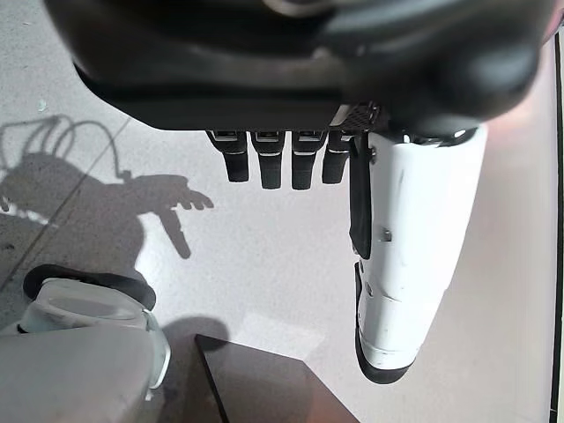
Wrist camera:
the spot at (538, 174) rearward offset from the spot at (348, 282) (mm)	779
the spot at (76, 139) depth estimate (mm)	511
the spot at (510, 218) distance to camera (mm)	1318
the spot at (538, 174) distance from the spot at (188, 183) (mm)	1874
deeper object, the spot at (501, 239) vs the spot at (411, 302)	spot at (501, 239)
